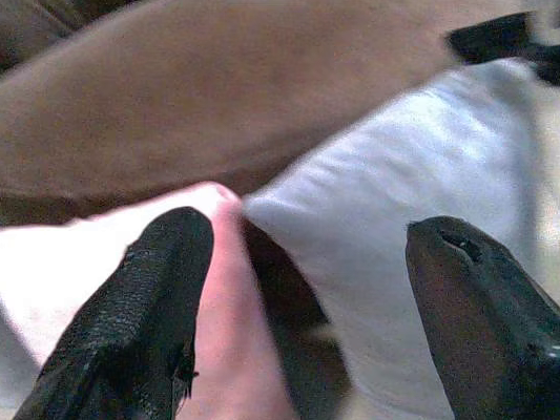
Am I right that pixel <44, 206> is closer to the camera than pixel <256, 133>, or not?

no

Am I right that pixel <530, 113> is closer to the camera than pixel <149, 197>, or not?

yes

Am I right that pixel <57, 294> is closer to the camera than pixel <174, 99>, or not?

yes

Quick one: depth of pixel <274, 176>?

roughly 15.3 inches

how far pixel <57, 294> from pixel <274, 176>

roughly 8.1 inches

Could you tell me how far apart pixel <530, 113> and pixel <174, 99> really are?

roughly 11.9 inches

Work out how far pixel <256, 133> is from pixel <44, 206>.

roughly 9.2 inches

